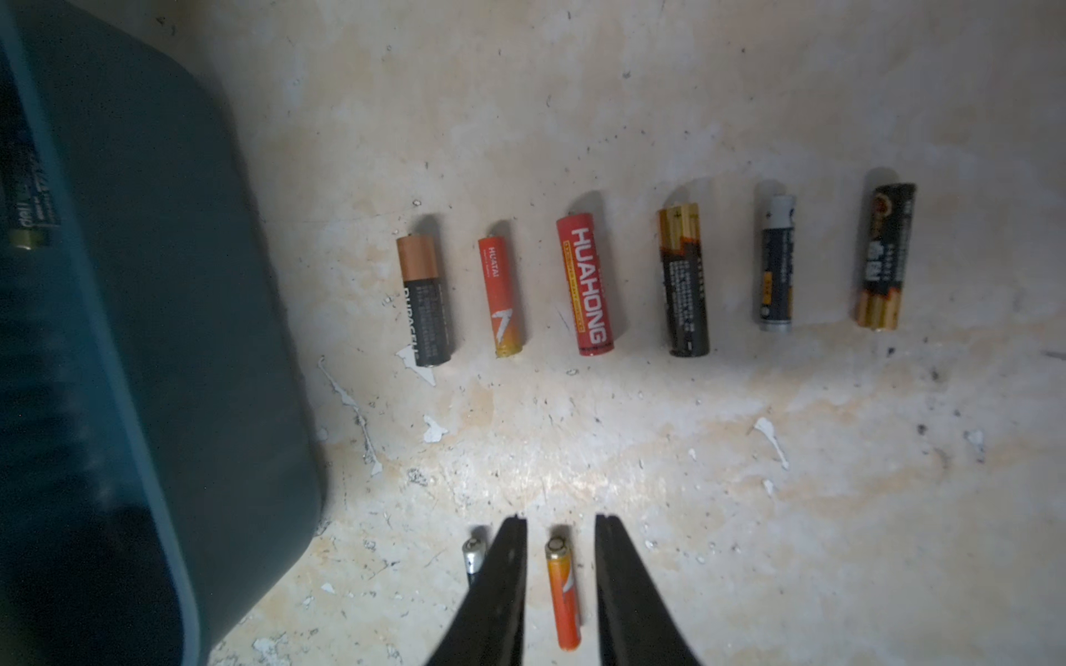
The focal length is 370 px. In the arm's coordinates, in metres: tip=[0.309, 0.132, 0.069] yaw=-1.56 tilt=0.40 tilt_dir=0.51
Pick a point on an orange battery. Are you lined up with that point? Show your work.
Orange battery: at (562, 594)
Going straight down, the gripper lands at: (585, 444)
Offset right in the picture ≈ -0.008 m
Offset up in the picture ≈ -0.059 m
Picture right, in the arm's axes = (cos(yaw), sin(yaw)) = (cos(-1.56), sin(-1.56)) = (0.011, -1.000)
Picture up, in the arm's axes = (-sin(yaw), cos(yaw)) = (1.000, 0.011)
Move = offset right × picture right + offset up × picture up = -0.008 × (0.011, -1.000) + (-0.059) × (1.000, 0.011) = (-0.059, 0.007) m
Target = tip + move = (0.309, 0.132) + (-0.059, 0.007) = (0.250, 0.139) m
Distance to move = √((-0.059)² + 0.007²) = 0.059 m
Lined up (within 0.02 m)? 0.059 ≥ 0.02, so no
